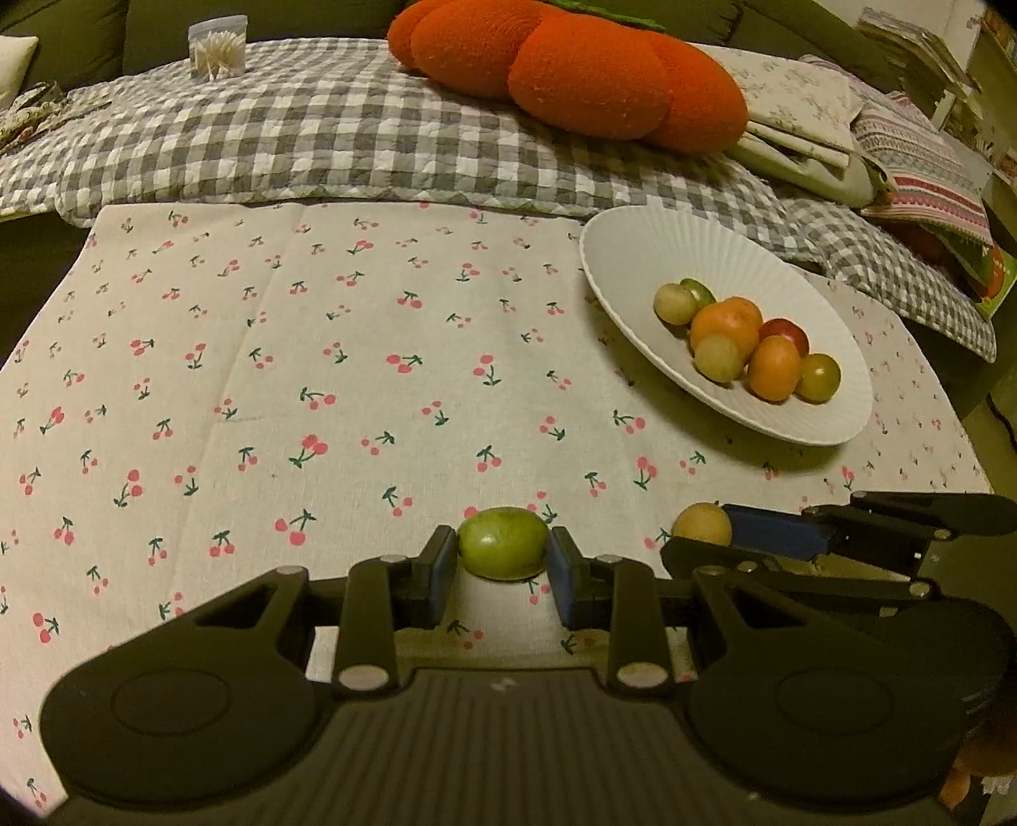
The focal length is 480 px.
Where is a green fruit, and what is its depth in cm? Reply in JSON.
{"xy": [501, 542], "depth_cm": 15.1}
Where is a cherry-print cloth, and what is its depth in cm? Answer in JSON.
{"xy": [255, 394], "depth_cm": 20.3}
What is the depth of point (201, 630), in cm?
6.3
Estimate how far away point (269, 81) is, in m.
0.31
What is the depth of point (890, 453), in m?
0.27
